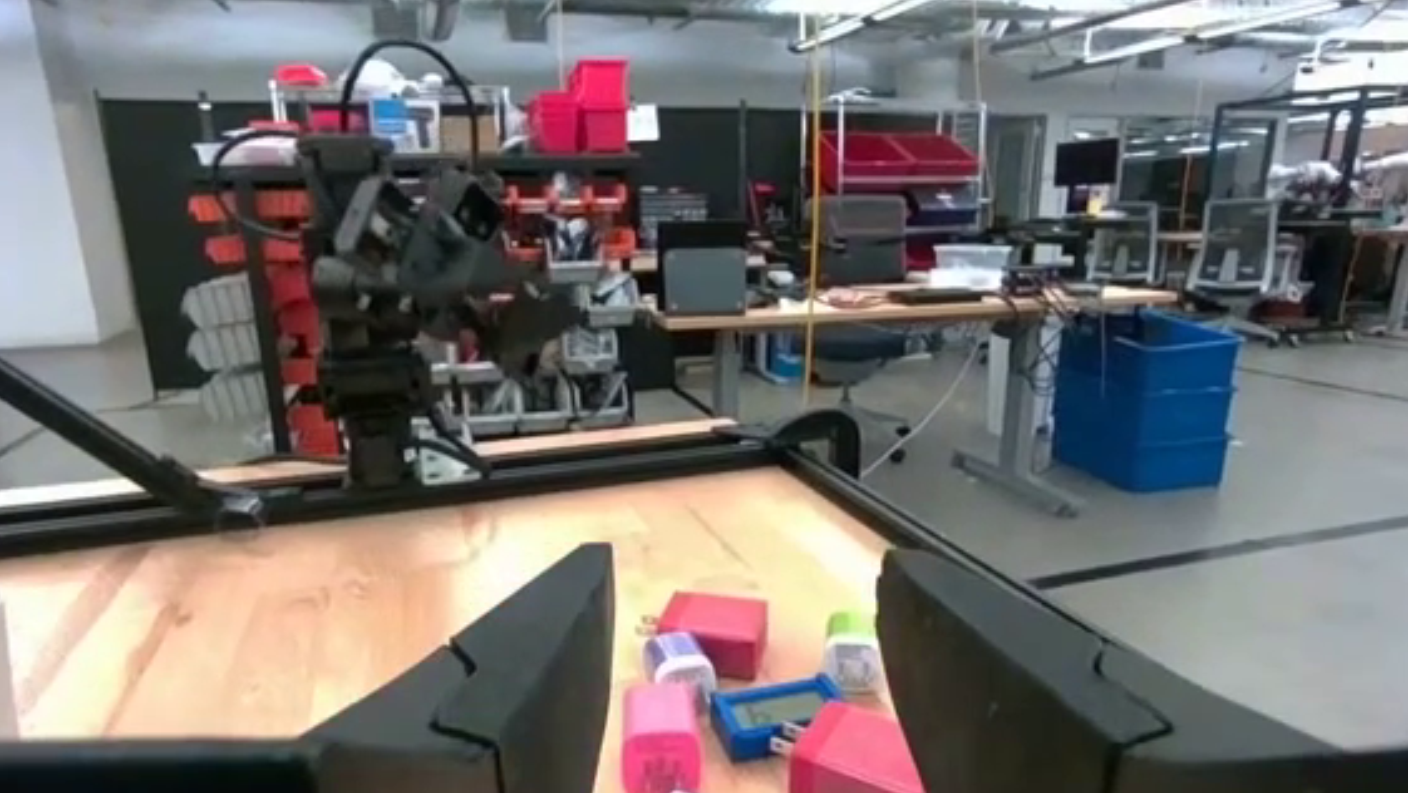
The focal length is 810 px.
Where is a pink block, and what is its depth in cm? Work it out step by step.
Location: (661, 731)
Edges: (623, 741), (701, 741)
Size in the image = 701 - 623 = 78 px
Physical size ≈ 3.3 cm
Distance from the camera = focal length × physical size / size in the image = 810 × 3.3 / 78 = 34.3 cm
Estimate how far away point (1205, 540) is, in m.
2.434
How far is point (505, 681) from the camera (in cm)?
6.7
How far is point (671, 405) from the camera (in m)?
3.483
